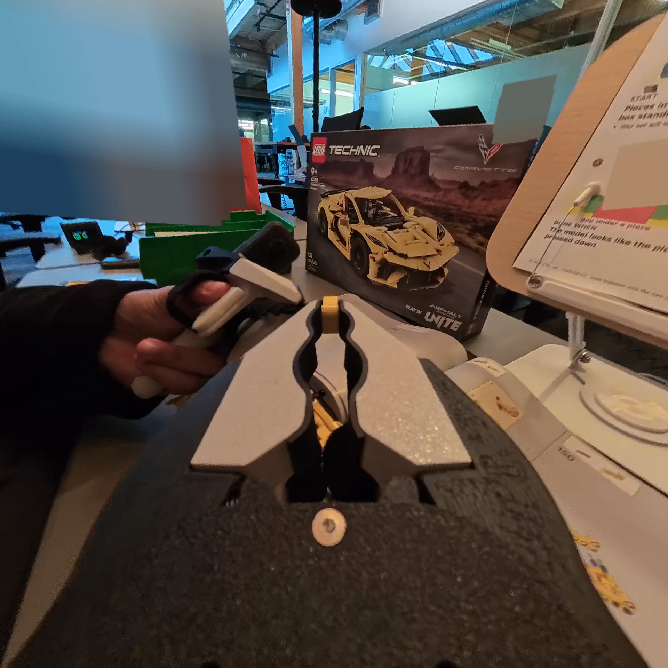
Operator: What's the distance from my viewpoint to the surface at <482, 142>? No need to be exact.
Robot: approx. 32 centimeters
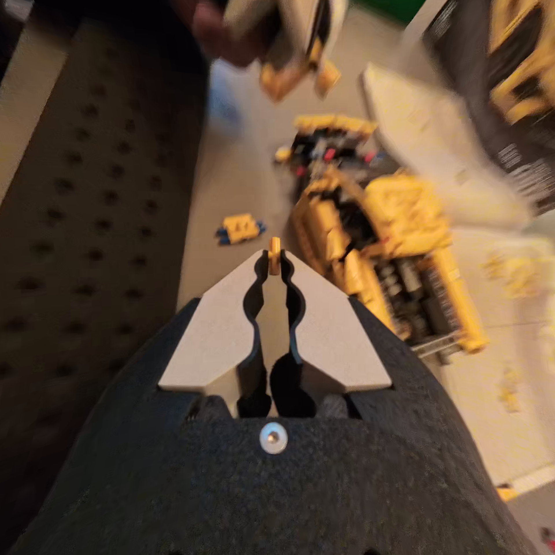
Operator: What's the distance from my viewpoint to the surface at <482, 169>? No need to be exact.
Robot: approx. 33 centimeters
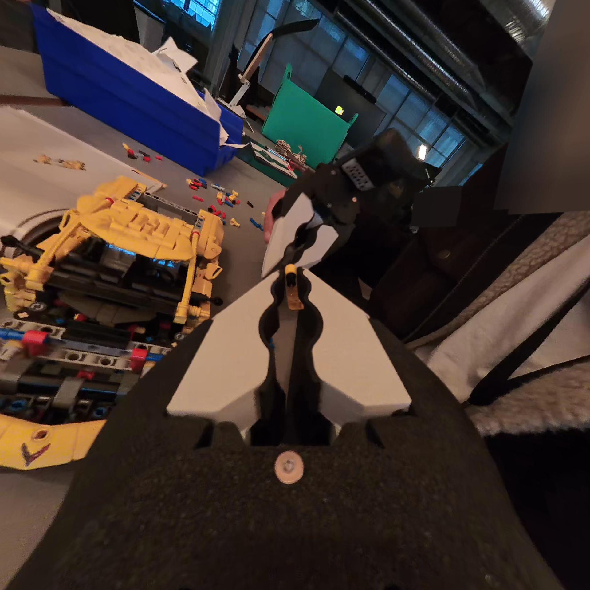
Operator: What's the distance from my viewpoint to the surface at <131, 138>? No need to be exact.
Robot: approx. 44 centimeters
